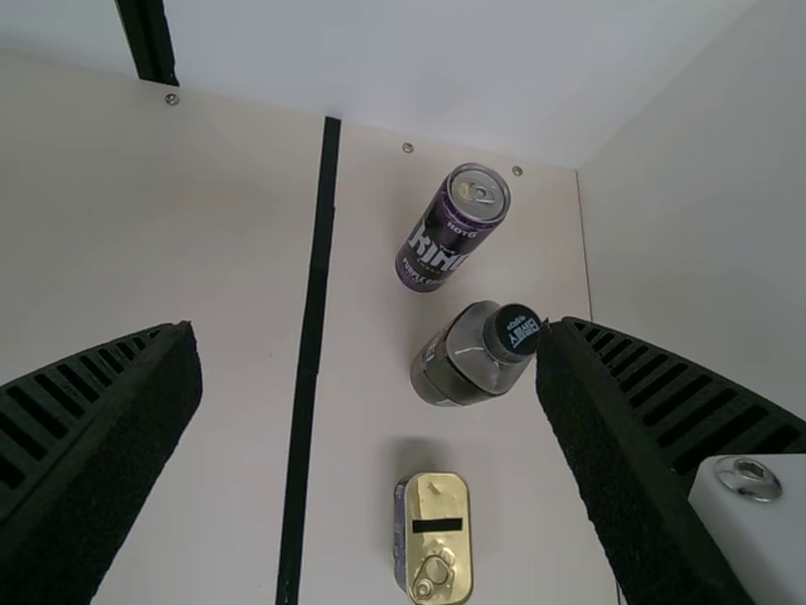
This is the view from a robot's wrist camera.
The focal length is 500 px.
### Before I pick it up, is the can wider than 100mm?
no

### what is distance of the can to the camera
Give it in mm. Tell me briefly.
Roughly 396mm from the viewpoint.

